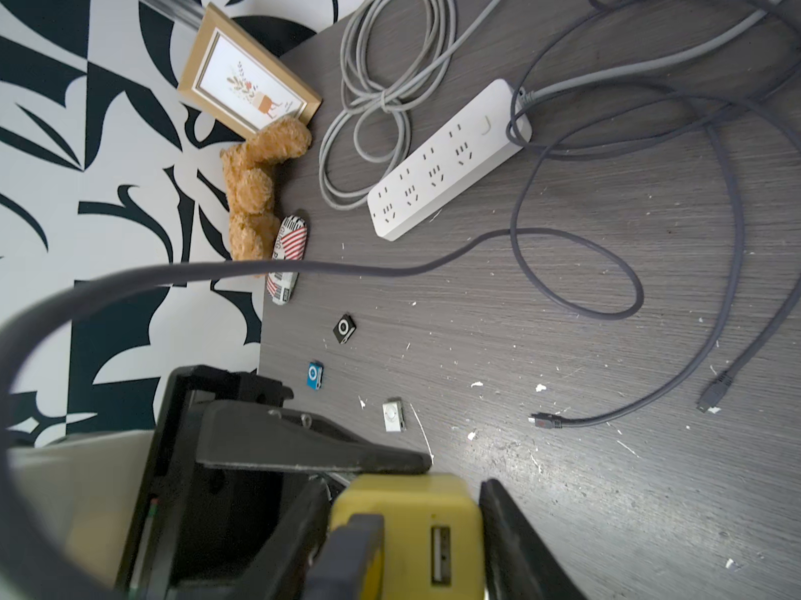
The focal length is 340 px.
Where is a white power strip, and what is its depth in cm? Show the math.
Position in the image: (471, 146)
Edges: (375, 228), (509, 113)
Apparent span = sqrt((509 - 375)^2 + (228 - 113)^2) = 177 px
Physical span: about 21.6 cm
Distance from the camera = focal length * physical span / apparent span = 340 * 21.6 / 177 = 41.5 cm
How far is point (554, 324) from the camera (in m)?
0.36
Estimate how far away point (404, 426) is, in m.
0.48
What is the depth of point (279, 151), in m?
0.60
